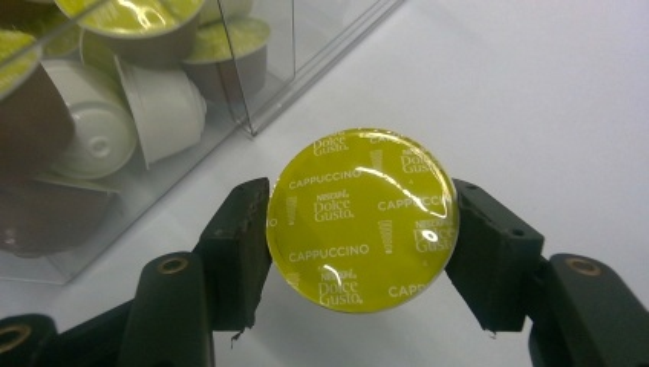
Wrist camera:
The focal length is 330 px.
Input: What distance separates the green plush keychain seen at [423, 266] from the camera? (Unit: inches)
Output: No green plush keychain in view.
Input: Work out how far point [619, 23] is from the camera's viewpoint. (Unit: inches)
Output: 9.9
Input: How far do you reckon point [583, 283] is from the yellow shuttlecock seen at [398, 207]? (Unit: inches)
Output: Can't see any yellow shuttlecock.
